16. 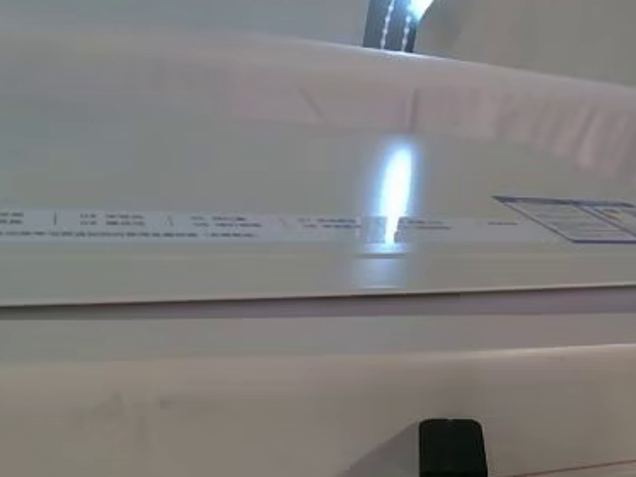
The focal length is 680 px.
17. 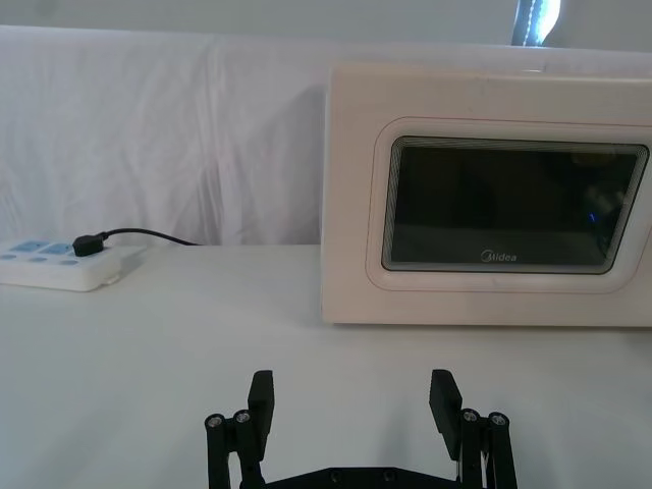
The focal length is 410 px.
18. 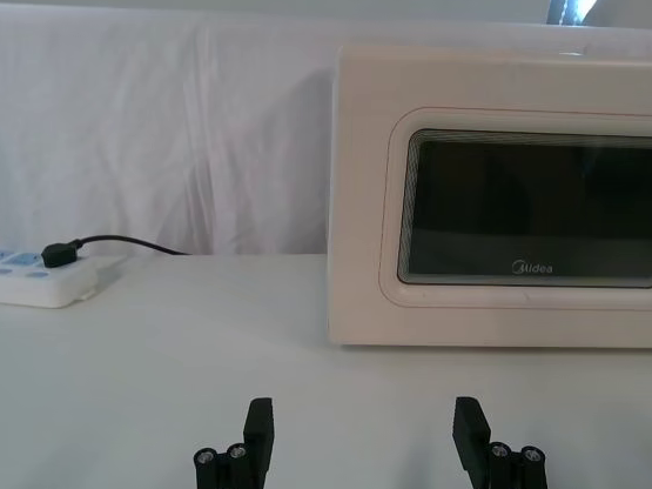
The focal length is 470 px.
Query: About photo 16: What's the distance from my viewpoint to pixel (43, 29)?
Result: 437 millimeters
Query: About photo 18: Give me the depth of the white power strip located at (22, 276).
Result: 492 millimeters
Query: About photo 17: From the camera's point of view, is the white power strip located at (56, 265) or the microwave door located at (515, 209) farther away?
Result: the white power strip
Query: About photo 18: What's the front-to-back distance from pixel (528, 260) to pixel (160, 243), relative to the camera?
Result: 315 millimeters
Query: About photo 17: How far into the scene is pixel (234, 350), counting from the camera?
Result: 383 millimeters
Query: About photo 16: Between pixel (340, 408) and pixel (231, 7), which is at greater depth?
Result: pixel (231, 7)
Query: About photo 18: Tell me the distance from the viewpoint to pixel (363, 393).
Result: 361 millimeters
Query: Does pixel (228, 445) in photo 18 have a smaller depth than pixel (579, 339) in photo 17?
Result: yes
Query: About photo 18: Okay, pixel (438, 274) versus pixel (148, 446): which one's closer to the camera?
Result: pixel (148, 446)
